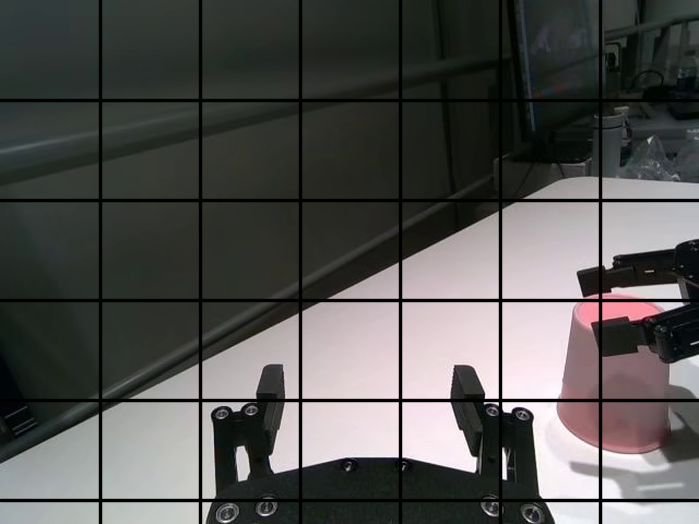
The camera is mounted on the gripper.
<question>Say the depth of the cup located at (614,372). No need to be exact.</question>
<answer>about 0.25 m</answer>
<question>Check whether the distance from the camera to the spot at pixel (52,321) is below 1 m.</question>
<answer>yes</answer>
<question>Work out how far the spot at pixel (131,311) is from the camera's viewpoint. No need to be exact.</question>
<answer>about 0.82 m</answer>
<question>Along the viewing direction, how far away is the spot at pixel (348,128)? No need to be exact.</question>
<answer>about 1.15 m</answer>
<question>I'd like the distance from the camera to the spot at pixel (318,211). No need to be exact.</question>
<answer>about 1.12 m</answer>
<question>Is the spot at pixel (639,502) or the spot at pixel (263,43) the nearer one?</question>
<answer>the spot at pixel (639,502)</answer>
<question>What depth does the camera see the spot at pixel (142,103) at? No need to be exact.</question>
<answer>about 0.78 m</answer>
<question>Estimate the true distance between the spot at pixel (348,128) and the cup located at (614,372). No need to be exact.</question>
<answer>about 1.00 m</answer>
